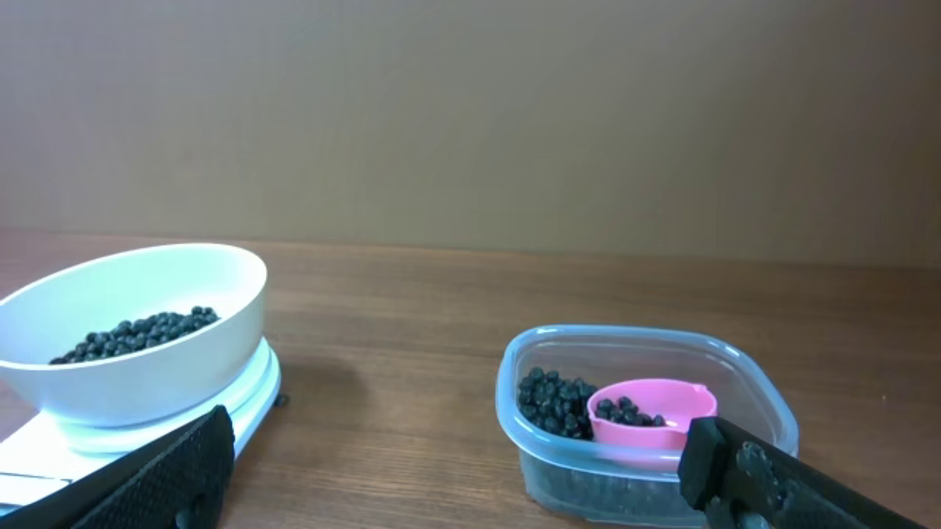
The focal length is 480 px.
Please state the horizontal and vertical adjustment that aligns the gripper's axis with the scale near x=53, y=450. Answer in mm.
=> The alignment correction needed for the scale near x=53, y=450 in gripper coordinates is 262 millimeters to the left and 161 millimeters down.
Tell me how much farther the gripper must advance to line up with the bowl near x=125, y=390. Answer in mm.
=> Roughly 140 millimeters ahead of the tips.
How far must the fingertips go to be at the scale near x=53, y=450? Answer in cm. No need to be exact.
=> Estimated at 34 centimeters.
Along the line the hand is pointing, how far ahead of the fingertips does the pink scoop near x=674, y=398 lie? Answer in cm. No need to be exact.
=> That'd be 18 centimeters.
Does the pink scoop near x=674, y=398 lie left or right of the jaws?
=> Right!
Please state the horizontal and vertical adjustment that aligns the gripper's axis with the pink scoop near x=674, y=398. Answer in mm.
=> Move the gripper 136 millimeters to the right and 140 millimeters down.
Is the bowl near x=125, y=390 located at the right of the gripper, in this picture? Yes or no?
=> No
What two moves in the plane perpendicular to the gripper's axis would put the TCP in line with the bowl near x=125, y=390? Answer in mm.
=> To line the gripper up with the bowl near x=125, y=390 in its own frame, it should move 193 millimeters to the left and 105 millimeters down.
